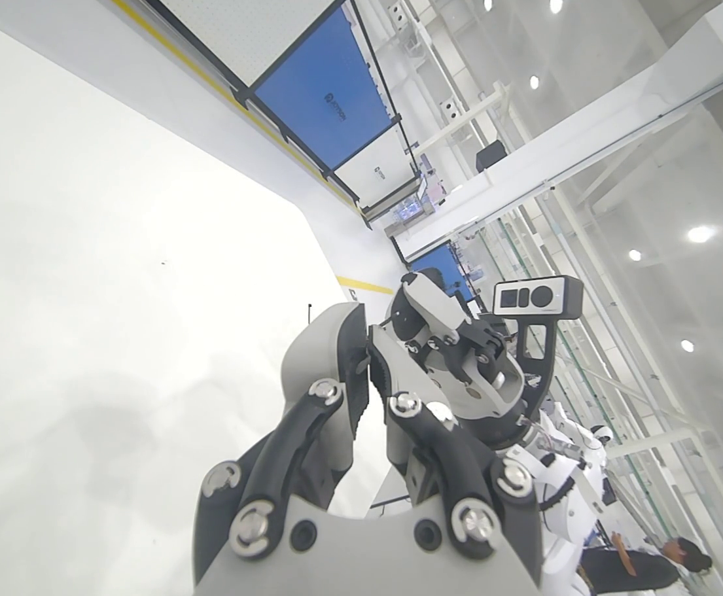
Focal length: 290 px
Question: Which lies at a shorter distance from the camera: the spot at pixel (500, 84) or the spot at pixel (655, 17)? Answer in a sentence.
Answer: Of the spot at pixel (500, 84) and the spot at pixel (655, 17), the one in front from the camera's view is the spot at pixel (655, 17).

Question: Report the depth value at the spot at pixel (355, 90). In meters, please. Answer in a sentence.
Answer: The spot at pixel (355, 90) has a depth from the camera of 1.78 meters.

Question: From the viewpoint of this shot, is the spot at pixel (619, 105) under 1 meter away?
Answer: no

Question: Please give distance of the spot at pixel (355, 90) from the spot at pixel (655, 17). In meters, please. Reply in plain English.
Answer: Straight-line distance, the spot at pixel (355, 90) to the spot at pixel (655, 17): 2.85 meters.

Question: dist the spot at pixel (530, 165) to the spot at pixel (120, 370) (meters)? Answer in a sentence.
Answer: The segment joining the spot at pixel (530, 165) and the spot at pixel (120, 370) has a length of 3.53 meters.

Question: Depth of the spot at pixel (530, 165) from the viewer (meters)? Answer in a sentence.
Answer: The z-distance from the camera to the spot at pixel (530, 165) is 2.92 meters.

